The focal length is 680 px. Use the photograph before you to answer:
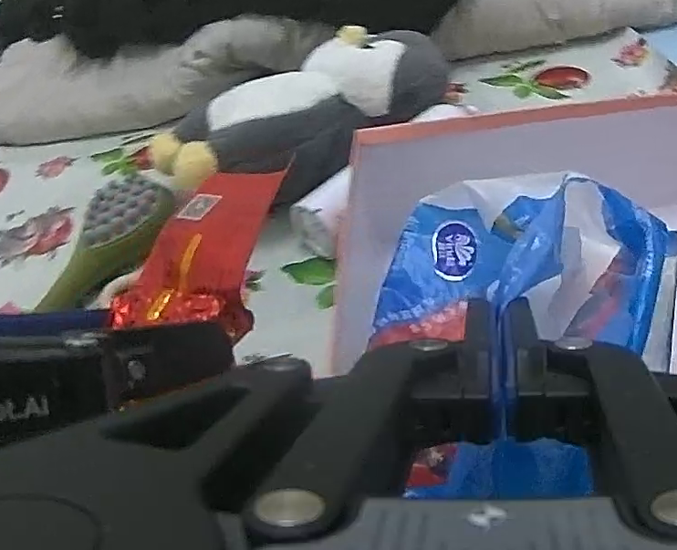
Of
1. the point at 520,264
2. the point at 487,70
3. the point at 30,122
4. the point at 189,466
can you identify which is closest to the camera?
the point at 189,466

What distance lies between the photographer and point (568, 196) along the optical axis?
0.166 metres

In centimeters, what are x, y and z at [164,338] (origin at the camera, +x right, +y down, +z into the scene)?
(-4.6, 1.8, 17.4)

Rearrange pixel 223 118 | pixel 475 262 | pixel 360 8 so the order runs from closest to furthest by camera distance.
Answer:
pixel 475 262, pixel 223 118, pixel 360 8

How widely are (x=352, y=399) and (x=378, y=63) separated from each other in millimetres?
609

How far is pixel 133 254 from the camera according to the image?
0.653m

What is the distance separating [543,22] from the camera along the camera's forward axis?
2.594 feet

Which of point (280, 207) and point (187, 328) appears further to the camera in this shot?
point (280, 207)

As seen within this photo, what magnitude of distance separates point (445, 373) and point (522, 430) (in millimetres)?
16

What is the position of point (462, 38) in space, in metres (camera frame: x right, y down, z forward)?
(0.150, -0.293, 0.797)

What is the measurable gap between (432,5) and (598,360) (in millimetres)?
726

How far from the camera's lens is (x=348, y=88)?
658 millimetres

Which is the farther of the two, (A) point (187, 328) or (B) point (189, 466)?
(A) point (187, 328)

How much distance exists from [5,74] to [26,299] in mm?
477

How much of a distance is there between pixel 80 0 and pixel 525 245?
873 mm

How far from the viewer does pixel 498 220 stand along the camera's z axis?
210 millimetres

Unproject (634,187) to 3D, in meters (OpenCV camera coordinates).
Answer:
(0.257, -0.073, 0.548)

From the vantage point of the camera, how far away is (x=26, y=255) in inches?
27.77

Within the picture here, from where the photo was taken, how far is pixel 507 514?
0.212ft

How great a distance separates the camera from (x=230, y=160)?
59.4 centimetres

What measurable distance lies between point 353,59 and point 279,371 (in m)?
0.610

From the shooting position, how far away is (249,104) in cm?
63.3
